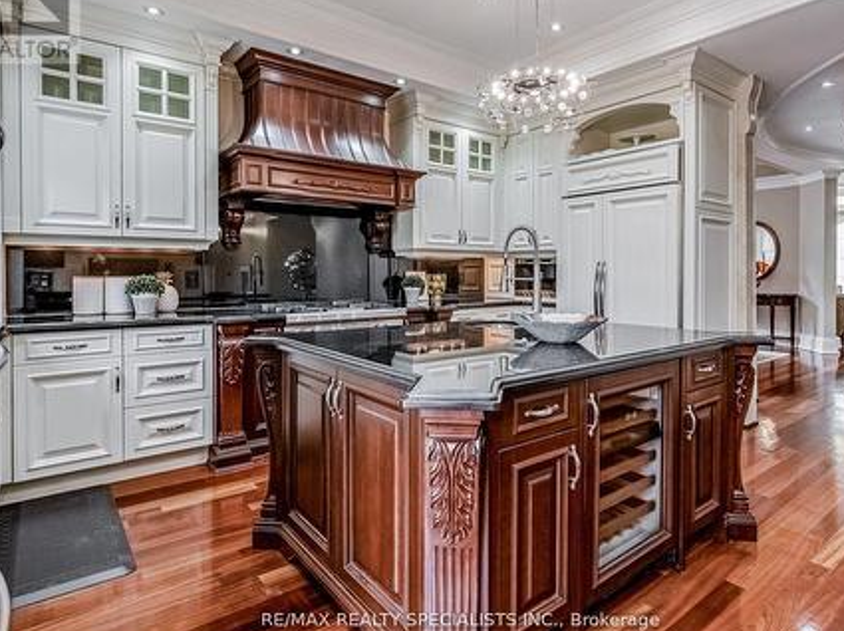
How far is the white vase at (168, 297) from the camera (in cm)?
350.4
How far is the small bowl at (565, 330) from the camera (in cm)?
209.1
